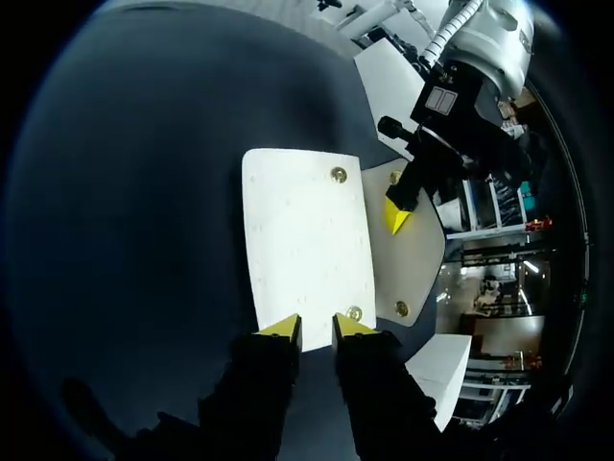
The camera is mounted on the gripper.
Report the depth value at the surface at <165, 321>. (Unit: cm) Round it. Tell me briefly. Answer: The distance between the lens and the surface at <165, 321> is 15 cm.
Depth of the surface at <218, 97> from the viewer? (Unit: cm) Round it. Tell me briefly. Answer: The distance between the lens and the surface at <218, 97> is 20 cm.
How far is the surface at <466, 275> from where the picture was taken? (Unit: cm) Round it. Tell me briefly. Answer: The surface at <466, 275> lies at roughly 284 cm from the camera.
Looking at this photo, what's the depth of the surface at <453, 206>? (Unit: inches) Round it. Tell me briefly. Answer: From the viewpoint of this photo, the surface at <453, 206> is 80 in away.
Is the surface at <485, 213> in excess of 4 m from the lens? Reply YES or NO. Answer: NO
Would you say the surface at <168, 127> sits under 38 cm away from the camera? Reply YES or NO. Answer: YES
